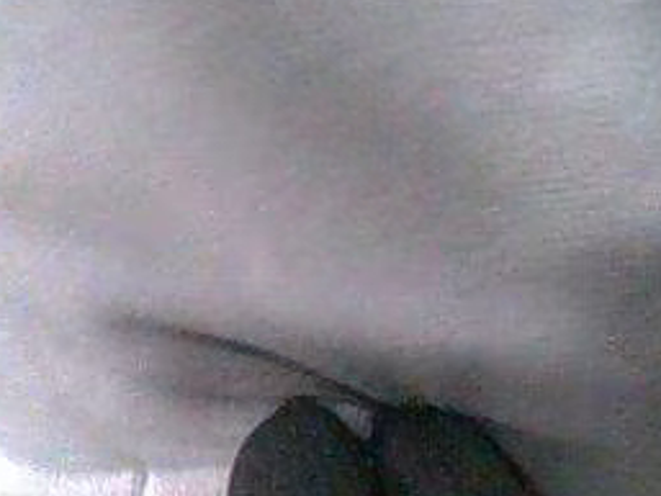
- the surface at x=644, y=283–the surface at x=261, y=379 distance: 0.03 m
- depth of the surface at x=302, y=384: 0.09 m
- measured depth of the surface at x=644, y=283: 0.08 m
